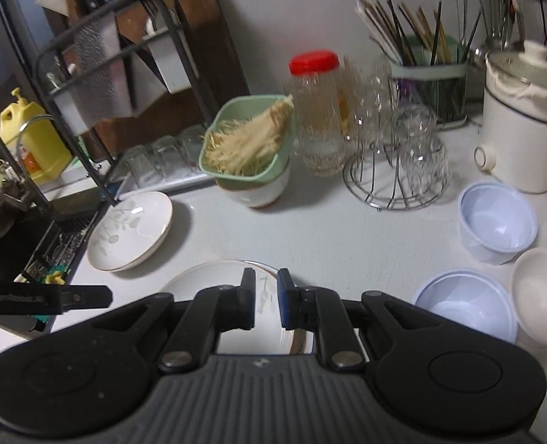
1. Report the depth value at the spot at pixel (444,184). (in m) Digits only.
0.389
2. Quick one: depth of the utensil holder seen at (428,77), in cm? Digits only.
40.3
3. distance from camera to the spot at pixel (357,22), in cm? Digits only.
43.8
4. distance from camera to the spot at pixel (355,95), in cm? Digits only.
40.2
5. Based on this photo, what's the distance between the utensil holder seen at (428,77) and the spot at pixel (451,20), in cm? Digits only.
19.2
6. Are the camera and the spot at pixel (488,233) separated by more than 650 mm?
no
